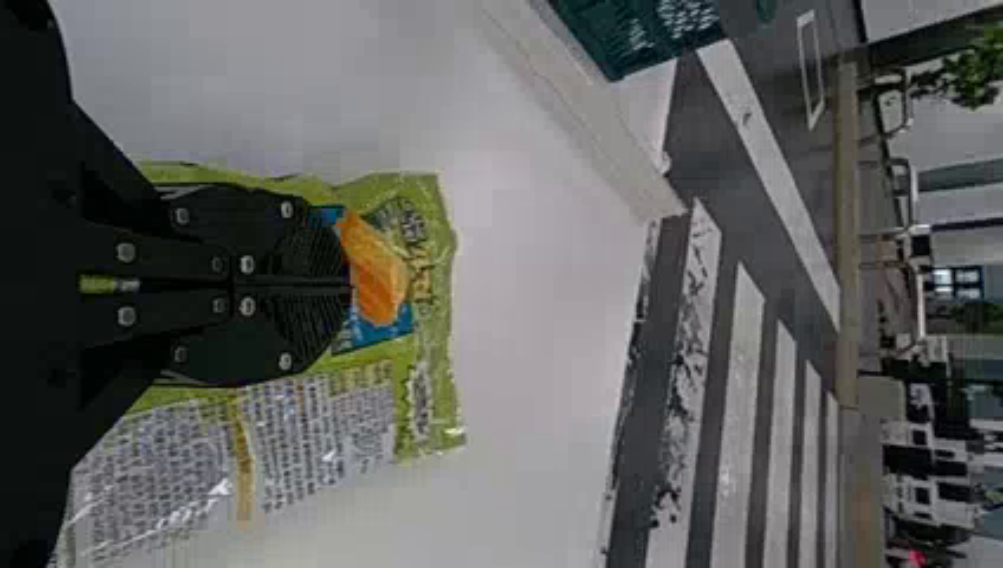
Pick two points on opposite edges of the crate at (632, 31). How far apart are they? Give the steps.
Real size ≈ 13.1 cm
Edges: (578, 40), (720, 40)
Size in the image = 720 - 578 = 142 px
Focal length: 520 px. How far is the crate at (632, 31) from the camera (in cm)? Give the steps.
Distance from the camera = focal length × real size / size in the image = 520 × 13.1 / 142 = 48.0 cm
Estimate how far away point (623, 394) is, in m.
2.027
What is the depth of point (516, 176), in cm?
42.0
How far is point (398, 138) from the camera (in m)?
0.334
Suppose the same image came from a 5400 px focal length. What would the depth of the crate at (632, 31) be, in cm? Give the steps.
Distance from the camera = focal length × real size / size in the image = 5400 × 13.1 / 142 = 498.2 cm
